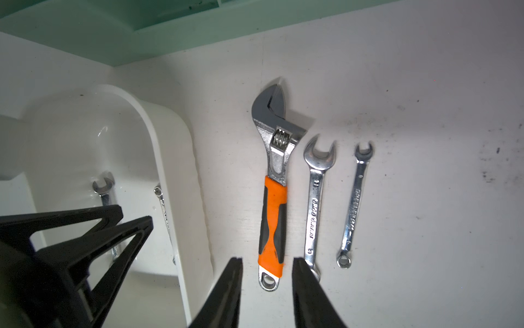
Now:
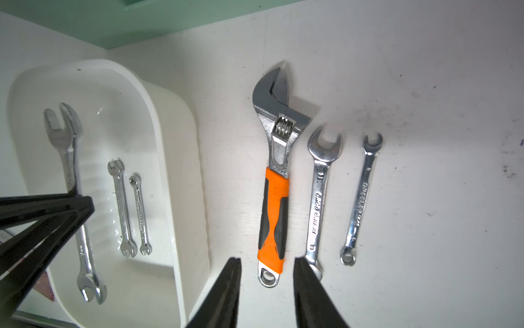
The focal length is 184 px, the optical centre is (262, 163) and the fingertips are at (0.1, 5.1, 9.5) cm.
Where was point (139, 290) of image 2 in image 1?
[143, 300]
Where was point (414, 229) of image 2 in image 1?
[404, 232]
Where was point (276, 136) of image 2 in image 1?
[274, 147]
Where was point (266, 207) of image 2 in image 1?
[265, 213]
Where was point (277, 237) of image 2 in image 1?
[277, 242]
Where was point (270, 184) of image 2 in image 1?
[269, 191]
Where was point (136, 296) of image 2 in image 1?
[142, 307]
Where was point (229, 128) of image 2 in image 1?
[230, 139]
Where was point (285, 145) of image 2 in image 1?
[283, 155]
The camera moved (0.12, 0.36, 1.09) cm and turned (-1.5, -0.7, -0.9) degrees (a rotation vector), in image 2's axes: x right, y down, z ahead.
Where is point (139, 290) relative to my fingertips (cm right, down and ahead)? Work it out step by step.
In image 1: (143, 300)
Lens distortion: small
Without the rotation = (143, 300) rotated by (1.5, 0.7, 0.9) degrees = (146, 290)
Parallax in x = 146 - 139 = 7 px, too small to triangulate
Depth: about 23.4 cm
Right of the camera: about -15.8 cm
Down from the camera: about 15.2 cm
From the fingertips = (right, down, depth) - fingertips = (-15.8, 15.2, 23.4) - (0.1, 5.1, 9.5) = (-15.9, 10.1, 13.9) cm
Between the fingers? no
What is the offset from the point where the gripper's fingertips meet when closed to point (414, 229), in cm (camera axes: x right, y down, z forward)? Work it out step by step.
In image 1: (404, 232)
Lens distortion: small
Without the rotation = (404, 232) rotated by (1.5, 0.7, 0.9) degrees = (405, 229)
Parallax in x = 405 - 414 = -9 px, too small to triangulate
Depth: about 16.2 cm
Right of the camera: about 13.4 cm
Down from the camera: about 5.5 cm
From the fingertips = (right, down, depth) - fingertips = (13.4, 5.5, 16.2) - (0.1, 5.1, 9.5) = (13.3, 0.4, 6.7) cm
Between the fingers? no
